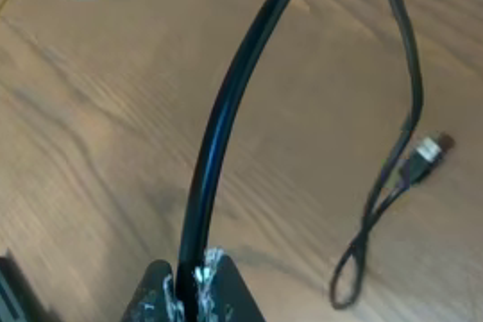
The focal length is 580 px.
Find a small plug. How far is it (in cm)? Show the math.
Pixel: (428, 152)
Opposite edges: (402, 180), (446, 136)
Apparent span = √((446 − 402)² + (180 − 136)²) = 62 px
Actual span ≈ 4.3 cm
Depth = focal length × actual span / apparent span = 580 × 4.3 / 62 = 40.2 cm
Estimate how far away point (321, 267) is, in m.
0.418
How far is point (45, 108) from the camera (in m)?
0.711
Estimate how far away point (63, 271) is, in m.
0.580
